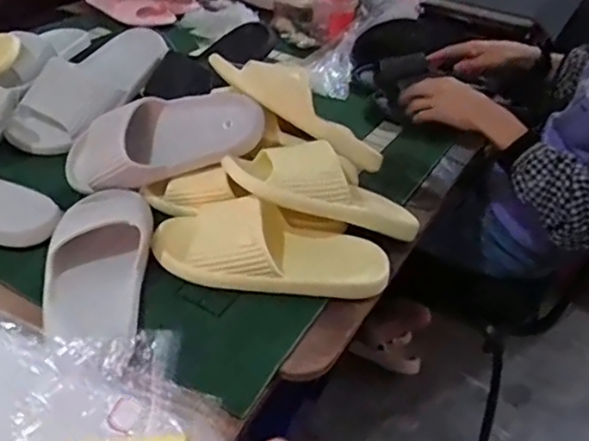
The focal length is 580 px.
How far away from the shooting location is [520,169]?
881mm

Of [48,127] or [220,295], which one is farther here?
[48,127]

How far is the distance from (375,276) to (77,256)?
0.328 meters

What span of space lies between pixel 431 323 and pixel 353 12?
2.633 ft

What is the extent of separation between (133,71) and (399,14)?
799mm

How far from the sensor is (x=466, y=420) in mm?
1348

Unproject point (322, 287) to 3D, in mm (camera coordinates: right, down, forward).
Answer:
(31, 74, 643)

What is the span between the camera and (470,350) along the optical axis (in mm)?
1553

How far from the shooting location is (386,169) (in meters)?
1.027

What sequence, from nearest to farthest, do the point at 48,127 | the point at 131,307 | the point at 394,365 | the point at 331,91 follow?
the point at 131,307, the point at 48,127, the point at 331,91, the point at 394,365

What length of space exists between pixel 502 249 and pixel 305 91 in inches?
22.26

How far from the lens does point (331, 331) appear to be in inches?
24.59

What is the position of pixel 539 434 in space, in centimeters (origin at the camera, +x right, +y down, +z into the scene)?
(62.9, 54.9, 149.7)

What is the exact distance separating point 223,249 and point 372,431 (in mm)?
897

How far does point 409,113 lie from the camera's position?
1.013m

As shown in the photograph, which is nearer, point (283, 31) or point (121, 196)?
point (121, 196)

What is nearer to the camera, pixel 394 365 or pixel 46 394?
pixel 46 394

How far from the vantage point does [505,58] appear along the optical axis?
1090 millimetres

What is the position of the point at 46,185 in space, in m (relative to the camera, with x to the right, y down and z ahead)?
(-0.332, -0.047, 0.782)

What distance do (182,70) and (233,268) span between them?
0.421 metres

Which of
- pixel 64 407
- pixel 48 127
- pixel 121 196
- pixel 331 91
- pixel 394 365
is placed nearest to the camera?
pixel 64 407

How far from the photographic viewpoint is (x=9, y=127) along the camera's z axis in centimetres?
87.4

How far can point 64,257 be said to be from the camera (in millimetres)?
624
